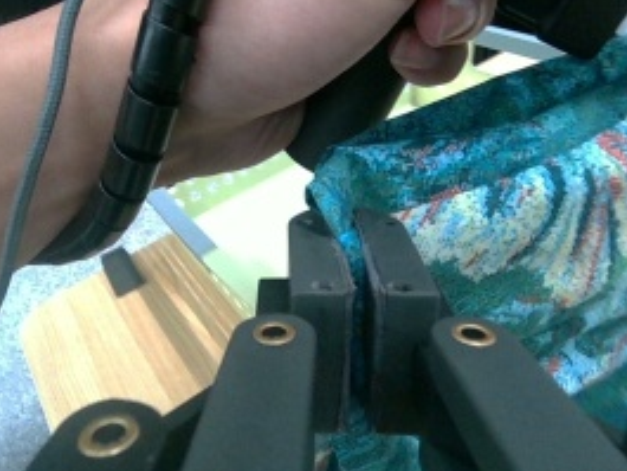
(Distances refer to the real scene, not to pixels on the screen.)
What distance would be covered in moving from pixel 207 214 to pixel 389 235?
32.4 centimetres

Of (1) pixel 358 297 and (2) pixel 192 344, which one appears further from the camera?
(2) pixel 192 344

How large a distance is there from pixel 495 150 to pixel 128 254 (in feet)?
1.075

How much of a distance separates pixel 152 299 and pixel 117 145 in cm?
26.0

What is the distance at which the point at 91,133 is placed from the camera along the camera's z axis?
10.5 cm

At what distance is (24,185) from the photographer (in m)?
0.097

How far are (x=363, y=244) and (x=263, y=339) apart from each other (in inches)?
1.18

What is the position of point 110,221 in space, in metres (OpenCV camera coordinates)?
(-0.045, -0.003, 0.111)

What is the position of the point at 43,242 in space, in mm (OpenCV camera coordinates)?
(-61, 2, 114)

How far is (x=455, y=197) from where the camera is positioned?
3.95 inches

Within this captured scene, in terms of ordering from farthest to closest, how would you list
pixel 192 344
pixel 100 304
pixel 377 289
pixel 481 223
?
1. pixel 100 304
2. pixel 192 344
3. pixel 481 223
4. pixel 377 289

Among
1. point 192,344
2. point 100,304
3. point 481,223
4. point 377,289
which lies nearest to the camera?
point 377,289

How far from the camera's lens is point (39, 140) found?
95 mm

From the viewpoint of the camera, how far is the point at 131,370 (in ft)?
0.989

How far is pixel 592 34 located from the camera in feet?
0.409

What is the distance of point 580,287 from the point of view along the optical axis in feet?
0.363

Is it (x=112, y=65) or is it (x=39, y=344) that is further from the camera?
(x=39, y=344)

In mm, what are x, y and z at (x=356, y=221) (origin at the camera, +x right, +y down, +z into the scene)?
(8, -3, 98)

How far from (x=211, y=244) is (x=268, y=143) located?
12.7cm

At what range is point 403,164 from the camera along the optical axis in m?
0.102

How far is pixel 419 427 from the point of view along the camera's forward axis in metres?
0.079

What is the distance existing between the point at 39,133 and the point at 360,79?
0.074 metres
